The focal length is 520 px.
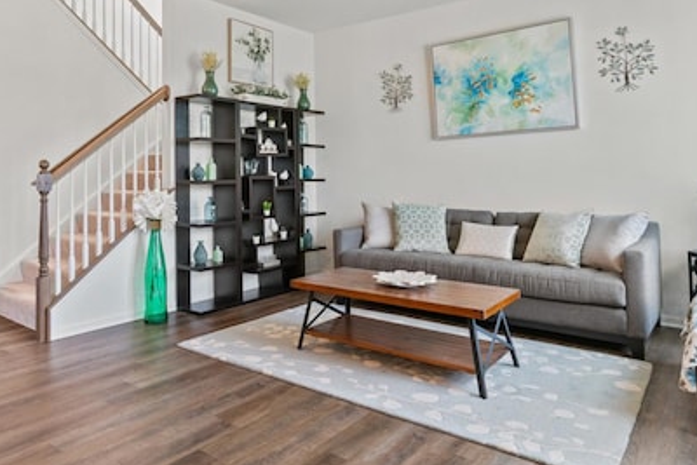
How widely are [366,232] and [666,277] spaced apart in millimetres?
2217

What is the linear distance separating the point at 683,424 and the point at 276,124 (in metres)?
3.76

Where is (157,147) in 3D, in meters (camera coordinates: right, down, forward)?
(-1.64, -0.73, 4.21)

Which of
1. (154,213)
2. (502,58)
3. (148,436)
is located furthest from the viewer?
(502,58)

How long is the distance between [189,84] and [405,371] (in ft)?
9.75

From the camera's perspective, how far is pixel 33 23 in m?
4.25

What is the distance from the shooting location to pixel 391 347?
3.02 m

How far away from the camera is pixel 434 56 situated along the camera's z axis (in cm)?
488

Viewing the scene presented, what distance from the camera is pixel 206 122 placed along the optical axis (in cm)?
436

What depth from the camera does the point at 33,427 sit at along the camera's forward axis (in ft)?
7.07

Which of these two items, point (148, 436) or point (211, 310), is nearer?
point (148, 436)

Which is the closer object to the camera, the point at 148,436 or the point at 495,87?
the point at 148,436

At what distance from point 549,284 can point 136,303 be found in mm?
3009

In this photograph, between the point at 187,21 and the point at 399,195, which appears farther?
the point at 399,195

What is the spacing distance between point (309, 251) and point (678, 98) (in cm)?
332

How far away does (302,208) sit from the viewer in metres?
5.24

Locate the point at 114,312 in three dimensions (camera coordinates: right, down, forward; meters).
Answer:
(-1.81, 0.62, 3.79)

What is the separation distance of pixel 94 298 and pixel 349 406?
220cm

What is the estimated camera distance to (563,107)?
14.4 feet

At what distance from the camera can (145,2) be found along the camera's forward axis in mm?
5592

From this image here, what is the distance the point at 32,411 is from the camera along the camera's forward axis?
2300 mm

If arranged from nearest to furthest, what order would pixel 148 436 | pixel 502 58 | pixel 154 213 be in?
pixel 148 436, pixel 154 213, pixel 502 58

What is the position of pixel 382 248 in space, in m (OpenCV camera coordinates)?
(0.27, 0.13, 4.62)
